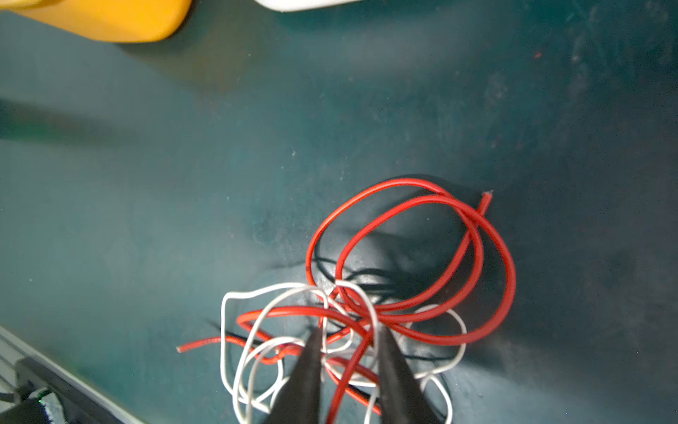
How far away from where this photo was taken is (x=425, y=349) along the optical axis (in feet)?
0.392

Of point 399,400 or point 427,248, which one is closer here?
point 399,400

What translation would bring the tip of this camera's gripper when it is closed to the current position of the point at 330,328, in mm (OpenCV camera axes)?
(-11, 16, 42)

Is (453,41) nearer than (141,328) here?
Yes

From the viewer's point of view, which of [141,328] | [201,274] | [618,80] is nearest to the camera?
[618,80]

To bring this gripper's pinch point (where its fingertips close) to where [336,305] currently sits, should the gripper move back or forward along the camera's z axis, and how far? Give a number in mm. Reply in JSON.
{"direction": "forward", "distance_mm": 32}

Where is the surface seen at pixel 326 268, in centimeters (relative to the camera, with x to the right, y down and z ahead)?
(-1.5, 3.5, 13.9)

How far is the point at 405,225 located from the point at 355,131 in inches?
2.12

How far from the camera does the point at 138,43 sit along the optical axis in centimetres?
19.7

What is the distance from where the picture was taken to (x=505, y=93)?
10.3 cm

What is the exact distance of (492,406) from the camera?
4.31 inches

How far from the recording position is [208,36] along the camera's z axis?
0.167 metres

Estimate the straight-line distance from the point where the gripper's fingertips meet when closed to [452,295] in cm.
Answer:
5.4

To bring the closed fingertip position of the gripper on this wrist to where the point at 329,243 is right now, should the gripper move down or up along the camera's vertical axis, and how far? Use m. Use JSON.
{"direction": "up", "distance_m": 0.030}

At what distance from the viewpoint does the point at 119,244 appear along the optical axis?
219mm

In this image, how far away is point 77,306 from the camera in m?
0.254

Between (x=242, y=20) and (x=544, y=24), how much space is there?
166 millimetres

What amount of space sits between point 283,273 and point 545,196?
141 mm

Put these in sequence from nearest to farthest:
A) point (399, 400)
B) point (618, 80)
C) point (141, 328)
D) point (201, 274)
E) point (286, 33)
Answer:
point (399, 400)
point (618, 80)
point (286, 33)
point (201, 274)
point (141, 328)

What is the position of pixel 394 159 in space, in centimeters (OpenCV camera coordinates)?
(2.2, -2.1, 12.1)

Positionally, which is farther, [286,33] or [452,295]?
[286,33]

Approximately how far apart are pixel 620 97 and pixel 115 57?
342 mm

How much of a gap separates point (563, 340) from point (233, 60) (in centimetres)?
22.7

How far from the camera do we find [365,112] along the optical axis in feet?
0.414

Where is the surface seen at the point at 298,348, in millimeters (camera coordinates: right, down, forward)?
(-32, 82, 144)

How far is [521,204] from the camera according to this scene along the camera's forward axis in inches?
4.02
